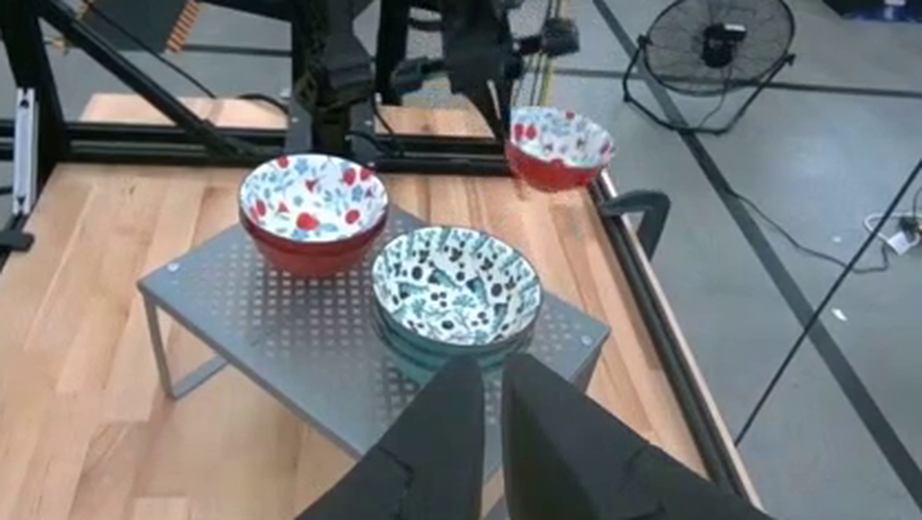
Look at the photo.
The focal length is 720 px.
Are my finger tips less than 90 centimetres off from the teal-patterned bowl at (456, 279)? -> Yep.
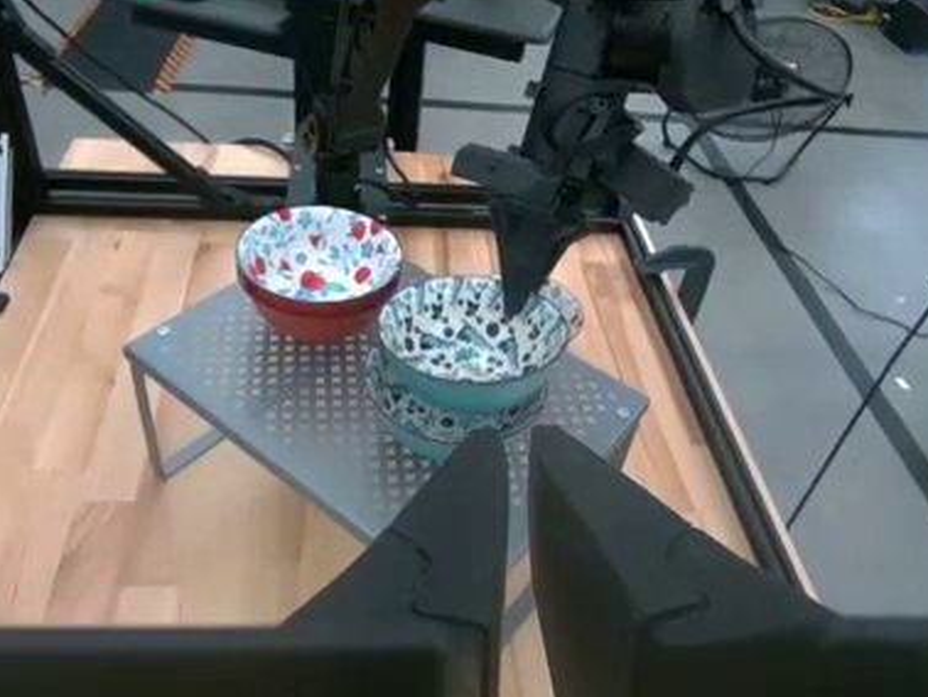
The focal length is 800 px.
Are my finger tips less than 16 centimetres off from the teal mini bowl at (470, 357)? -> Nope.
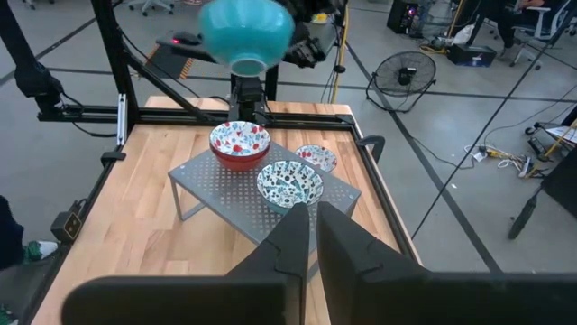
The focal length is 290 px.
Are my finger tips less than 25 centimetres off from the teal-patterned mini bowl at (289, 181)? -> Nope.
